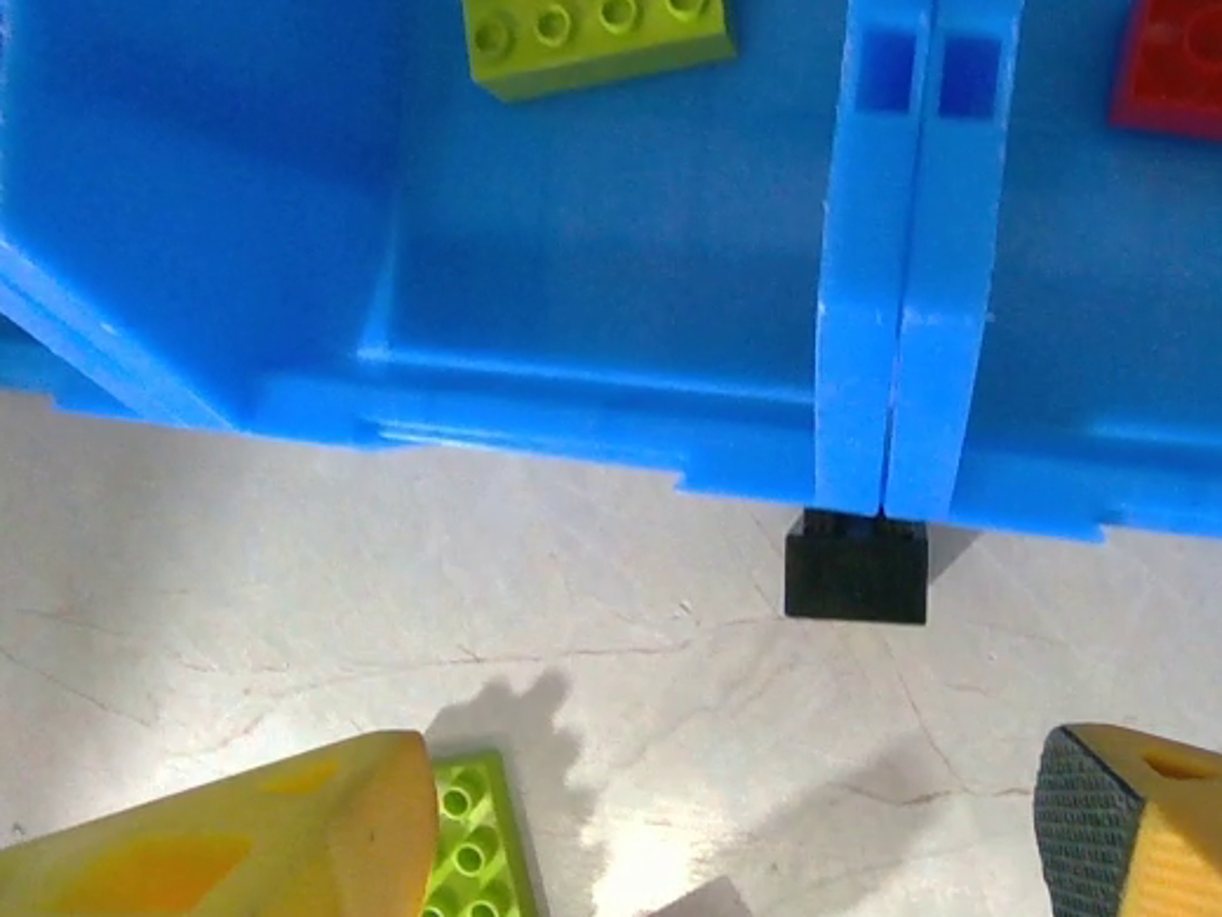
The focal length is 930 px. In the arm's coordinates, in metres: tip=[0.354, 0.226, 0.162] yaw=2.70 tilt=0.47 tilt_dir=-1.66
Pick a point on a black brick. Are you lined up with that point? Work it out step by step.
Black brick: at (858, 567)
Going straight down, the gripper lands at: (825, 579)
Offset right in the picture ≈ 0.007 m
Offset up in the picture ≈ 0.003 m
Picture right, in the arm's axes = (cos(yaw), sin(yaw)) = (cos(2.70), sin(2.70)) = (-0.904, 0.427)
Picture up, in the arm's axes = (-sin(yaw), cos(yaw)) = (-0.427, -0.904)
Move = offset right · picture right + offset up · picture up = 0.007 · (-0.904, 0.427) + 0.003 · (-0.427, -0.904) = (-0.008, 0.000) m
Target = tip + move = (0.354, 0.226) + (-0.008, 0.000) = (0.346, 0.226) m
Length of the move = √((-0.008)² + 0.000²) = 0.008 m
Lined up (within 0.02 m)? 0.008 < 0.02, so yes
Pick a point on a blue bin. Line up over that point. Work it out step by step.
Blue bin: at (887, 217)
Going straight down, the gripper lands at: (825, 579)
Offset right in the picture ≈ 0.016 m
Offset up in the picture ≈ 0.063 m
Picture right, in the arm's axes = (cos(yaw), sin(yaw)) = (cos(2.70), sin(2.70)) = (-0.904, 0.427)
Picture up, in the arm's axes = (-sin(yaw), cos(yaw)) = (-0.427, -0.904)
Move = offset right · picture right + offset up · picture up = 0.016 · (-0.904, 0.427) + 0.063 · (-0.427, -0.904) = (-0.041, -0.050) m
Target = tip + move = (0.354, 0.226) + (-0.041, -0.050) = (0.313, 0.176) m
Length of the move = √((-0.041)² + (-0.050)²) = 0.065 m
Lined up already (within 0.02 m)? 0.065 ≥ 0.02, so no
